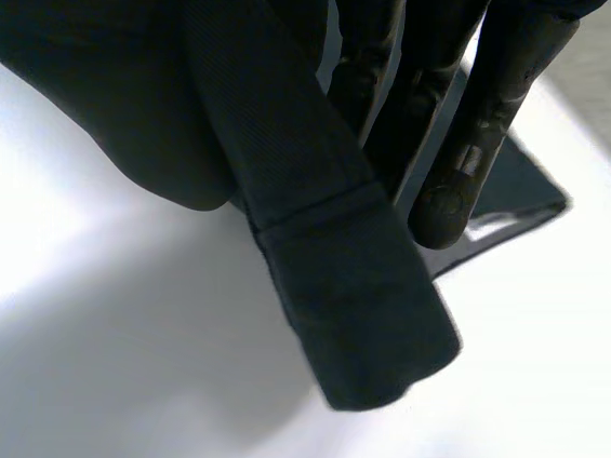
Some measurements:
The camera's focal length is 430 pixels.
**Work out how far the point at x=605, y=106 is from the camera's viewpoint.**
56.1 centimeters

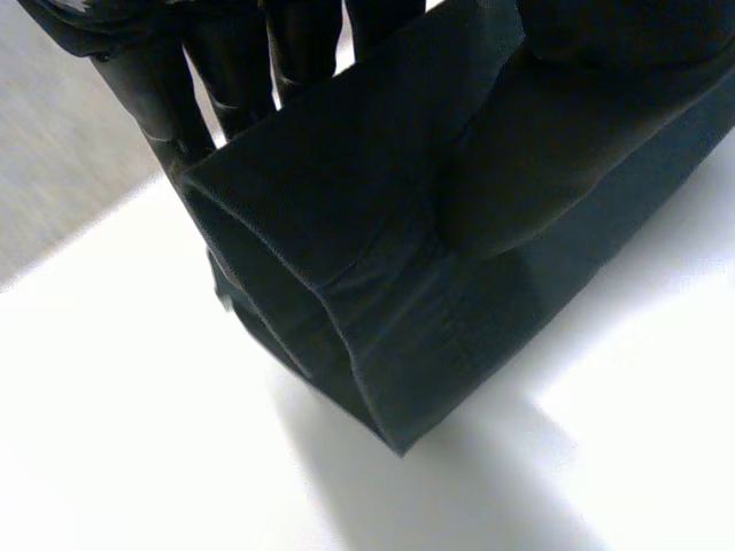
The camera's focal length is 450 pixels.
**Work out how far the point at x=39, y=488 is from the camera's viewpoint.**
34.9 centimeters

